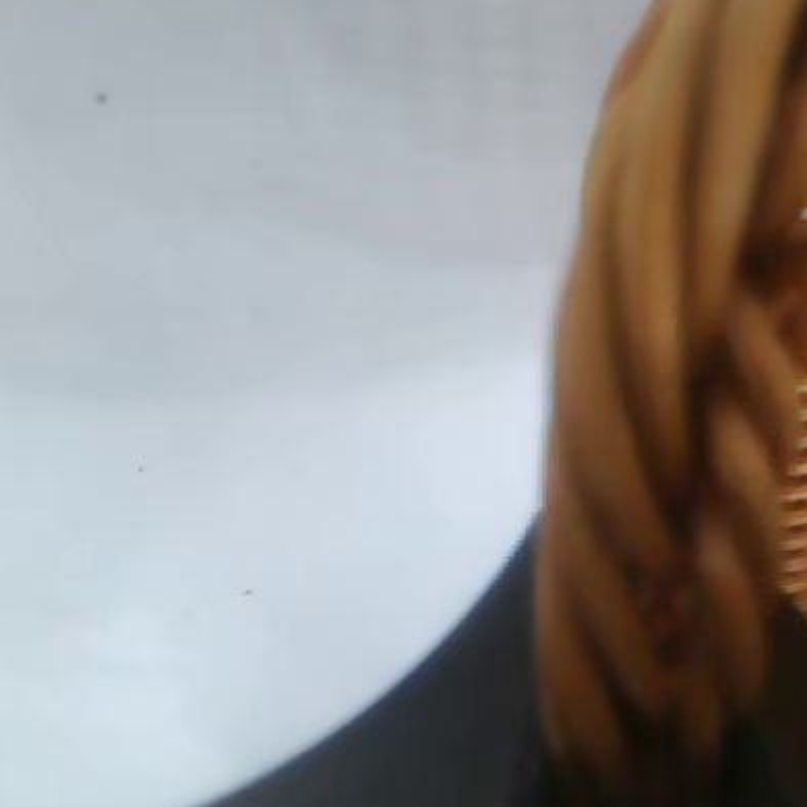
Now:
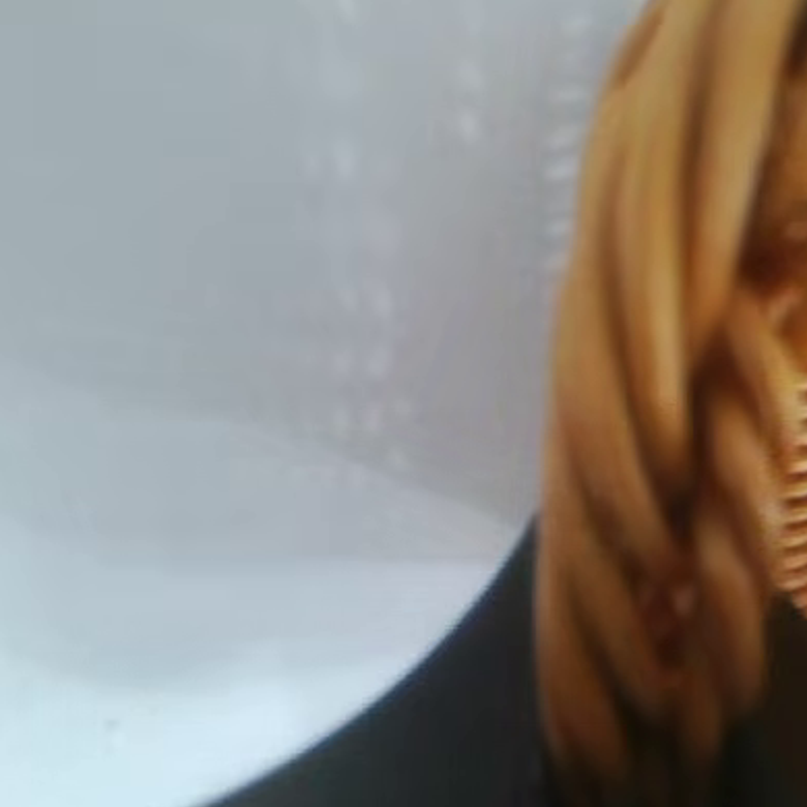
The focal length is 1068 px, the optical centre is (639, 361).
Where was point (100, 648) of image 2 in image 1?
[164, 409]
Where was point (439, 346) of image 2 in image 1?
[479, 240]
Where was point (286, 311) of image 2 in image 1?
[386, 179]
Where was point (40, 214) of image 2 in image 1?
[254, 58]
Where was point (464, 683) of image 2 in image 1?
on the gripper
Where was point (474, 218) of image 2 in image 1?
[528, 152]
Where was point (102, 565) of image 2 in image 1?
[192, 338]
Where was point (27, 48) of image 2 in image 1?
out of view
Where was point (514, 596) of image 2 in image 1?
on the gripper
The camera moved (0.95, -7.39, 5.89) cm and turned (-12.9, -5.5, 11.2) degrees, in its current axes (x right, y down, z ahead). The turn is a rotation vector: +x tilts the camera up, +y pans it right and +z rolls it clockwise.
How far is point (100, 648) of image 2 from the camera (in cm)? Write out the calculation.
In image 1: (164, 409)
Lens distortion: small
With the camera's turn undone = (164, 409) rotated by (12.9, 5.5, -11.2) degrees = (274, 250)
Parallax in y = 250 − 648 = -398 px
Pixels from centre = 250 − 361 = -111 px
Depth = (focal length × move down − pixels from centre × move ahead) / parallax = (1068 × (-7.39) − (-111) × 5.89) / (-398) = (-7892.52 − (-653.79)) / (-398) = -7238.73 / (-398) = 18.2 cm
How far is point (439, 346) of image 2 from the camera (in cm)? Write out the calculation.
In image 1: (479, 240)
Lens distortion: small
With the camera's turn undone = (479, 240) rotated by (12.9, 5.5, -11.2) degrees = (532, 15)
Parallax in y = 15 − 346 = -331 px
Pixels from centre = 15 − 361 = -346 px
Depth = (focal length × move down − pixels from centre × move ahead) / parallax = (1068 × (-7.39) − (-346) × 5.89) / (-331) = (-7892.52 − (-2037.94)) / (-331) = -5854.58 / (-331) = 17.7 cm
